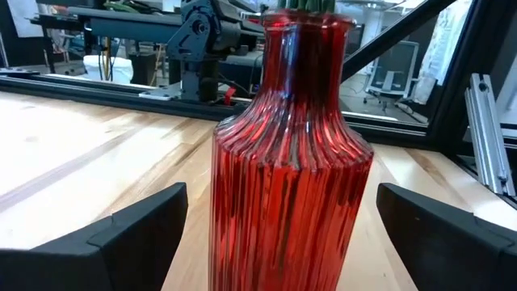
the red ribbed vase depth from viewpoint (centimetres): 7.2
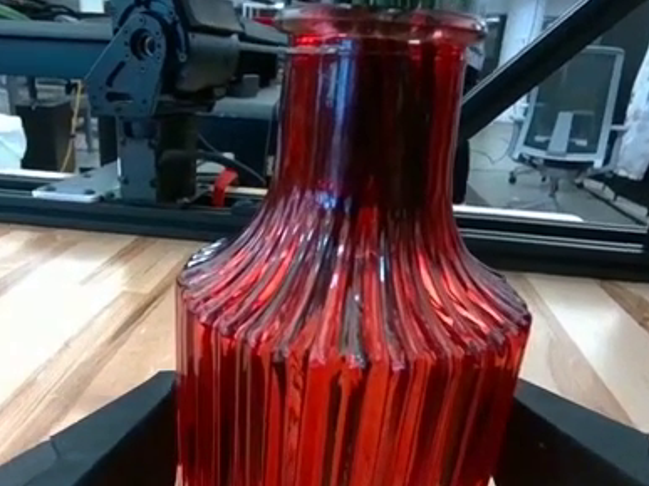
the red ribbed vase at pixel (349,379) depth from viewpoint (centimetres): 6.9
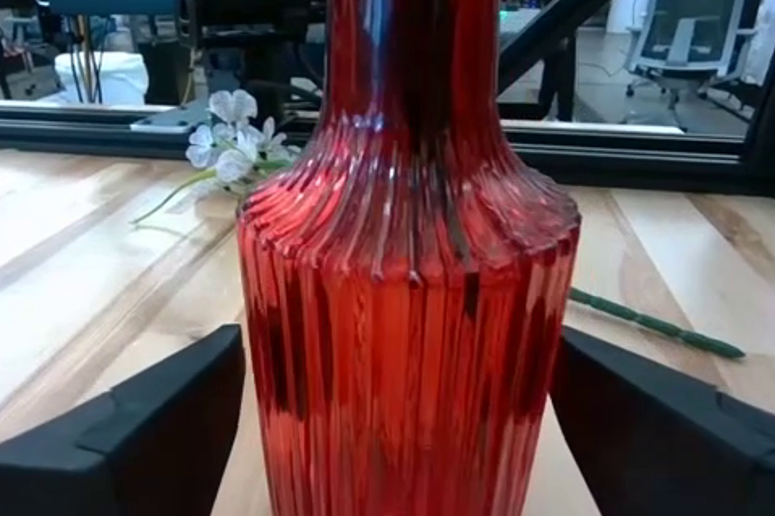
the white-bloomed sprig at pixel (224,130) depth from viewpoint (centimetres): 34.9
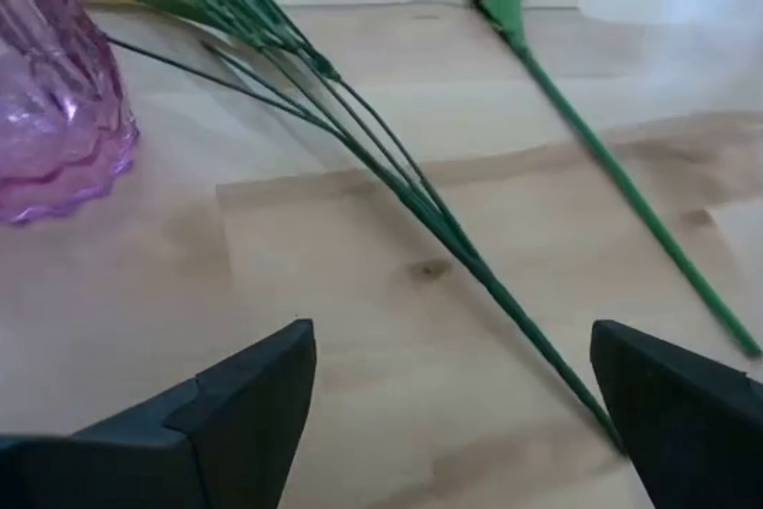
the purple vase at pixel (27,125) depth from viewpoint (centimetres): 11.9
